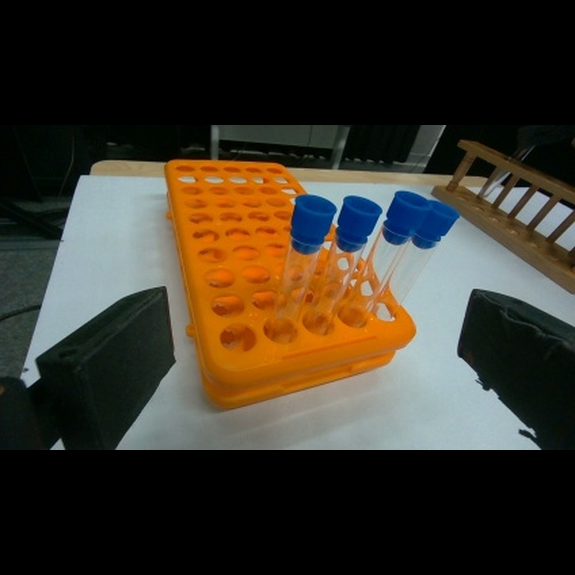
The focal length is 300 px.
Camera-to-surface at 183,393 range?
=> 0.171 m
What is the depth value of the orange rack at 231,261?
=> 0.189 m
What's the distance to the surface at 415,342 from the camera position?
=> 0.234 m
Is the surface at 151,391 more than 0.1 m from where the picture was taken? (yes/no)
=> No
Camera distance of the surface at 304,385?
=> 0.172 m
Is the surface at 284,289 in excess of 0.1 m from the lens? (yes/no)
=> Yes
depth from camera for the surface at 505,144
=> 1.170 m
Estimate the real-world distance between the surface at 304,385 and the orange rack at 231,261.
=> 0.089 m
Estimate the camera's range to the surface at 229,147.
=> 2.035 m
